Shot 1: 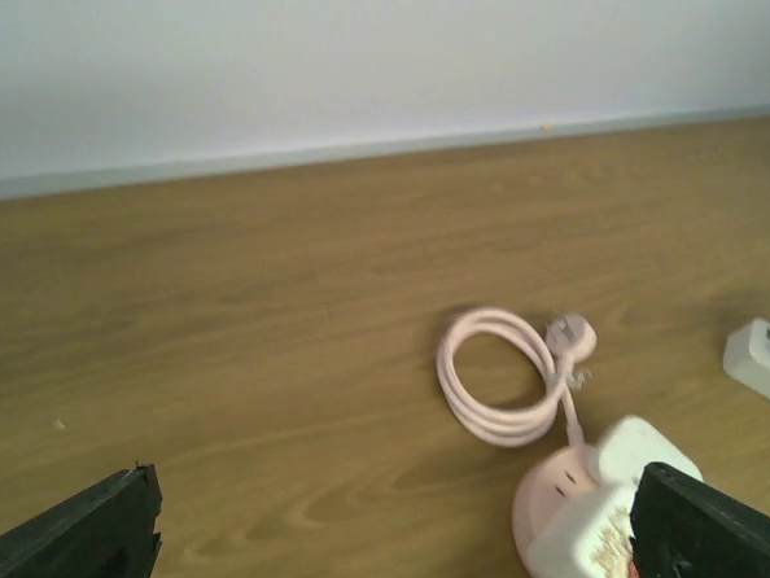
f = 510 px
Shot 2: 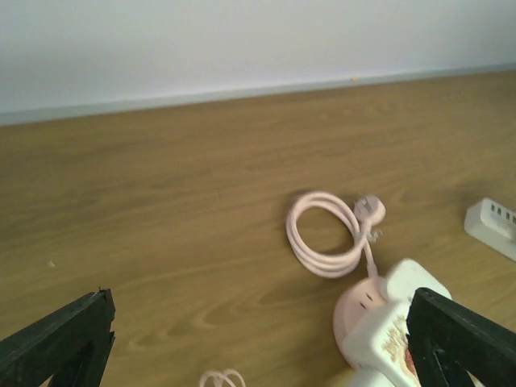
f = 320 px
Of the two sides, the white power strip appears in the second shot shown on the right.
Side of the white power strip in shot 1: right.
